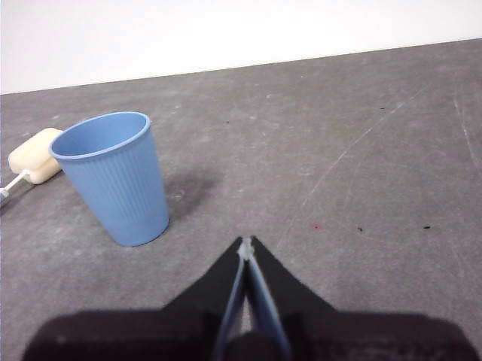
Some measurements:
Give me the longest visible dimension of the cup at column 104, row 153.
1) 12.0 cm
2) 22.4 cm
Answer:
1) 12.0 cm
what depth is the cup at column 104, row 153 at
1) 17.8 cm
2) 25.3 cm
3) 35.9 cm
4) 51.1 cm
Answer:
2) 25.3 cm
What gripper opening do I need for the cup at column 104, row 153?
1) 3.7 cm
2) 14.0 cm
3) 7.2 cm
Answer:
3) 7.2 cm
